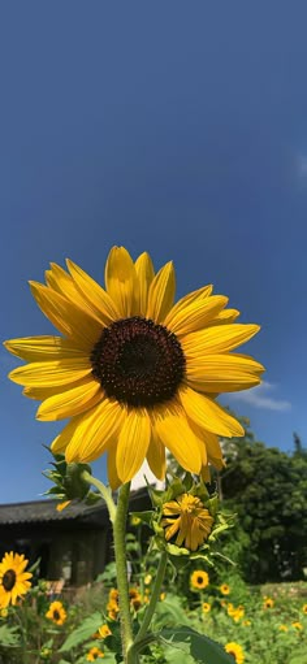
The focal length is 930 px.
<question>I want to know how far the yellow petal at pixel (51, 373) is from the camera.
A: 539 millimeters
B: 2110 millimeters
C: 1066 millimeters
D: 4174 millimeters</question>
<answer>A</answer>
<question>Depth estimate for pixel (165, 502), please.
A: 102 millimeters
B: 553 millimeters
C: 315 millimeters
D: 180 millimeters</question>
<answer>B</answer>
<question>distance the yellow petal at pixel (51, 373) and pixel (165, 502)
A: 399 millimeters
B: 52 millimeters
C: 103 millimeters
D: 203 millimeters</question>
<answer>C</answer>
<question>Camera-to-dark brown flower center at pixel (138, 361) range?
A: 325 millimeters
B: 557 millimeters
C: 189 millimeters
D: 110 millimeters</question>
<answer>B</answer>
<question>Estimate the camera's range to pixel (112, 311).
A: 1069 millimeters
B: 562 millimeters</question>
<answer>B</answer>
